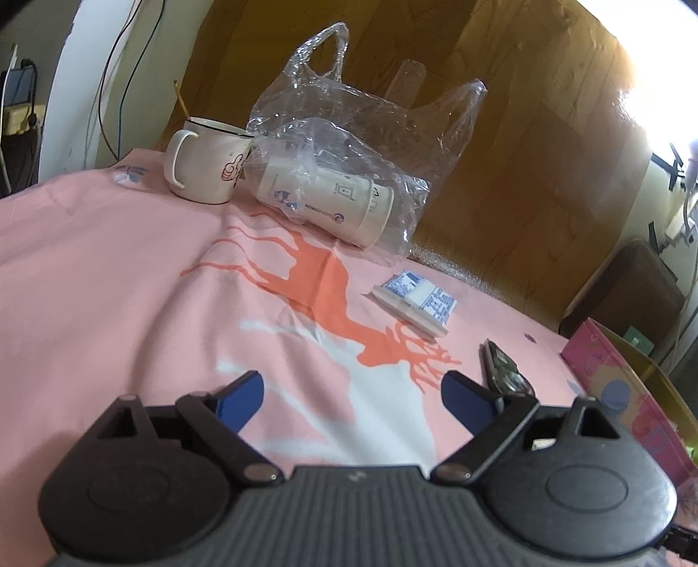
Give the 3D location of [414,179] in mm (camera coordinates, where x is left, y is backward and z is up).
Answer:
(-67, -352, 138)

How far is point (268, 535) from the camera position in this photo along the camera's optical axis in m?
0.043

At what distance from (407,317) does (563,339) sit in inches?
14.79

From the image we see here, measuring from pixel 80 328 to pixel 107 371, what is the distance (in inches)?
1.35

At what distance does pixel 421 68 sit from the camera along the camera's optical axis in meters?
0.322

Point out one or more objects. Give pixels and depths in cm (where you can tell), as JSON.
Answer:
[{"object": "mug", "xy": [205, 168], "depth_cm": 29.2}, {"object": "green pouch", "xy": [506, 375], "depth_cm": 25.7}, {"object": "clear plastic bag", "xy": [349, 144]}, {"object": "white tumbler", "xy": [325, 203], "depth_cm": 34.7}]

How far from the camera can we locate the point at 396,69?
0.346 metres

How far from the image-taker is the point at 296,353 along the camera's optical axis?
0.188 meters

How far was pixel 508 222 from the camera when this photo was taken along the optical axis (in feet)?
1.472

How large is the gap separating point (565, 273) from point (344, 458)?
520 mm

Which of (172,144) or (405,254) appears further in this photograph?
(405,254)

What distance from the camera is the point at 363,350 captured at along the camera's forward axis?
222 mm

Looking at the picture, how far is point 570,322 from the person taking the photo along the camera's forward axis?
1.745 feet

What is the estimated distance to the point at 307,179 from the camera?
32.7cm

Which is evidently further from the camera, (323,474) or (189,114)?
(189,114)

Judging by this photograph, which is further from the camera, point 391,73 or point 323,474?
point 391,73

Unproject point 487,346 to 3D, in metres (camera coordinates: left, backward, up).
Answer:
(-0.128, -0.298, -0.046)

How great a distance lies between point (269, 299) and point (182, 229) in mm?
112
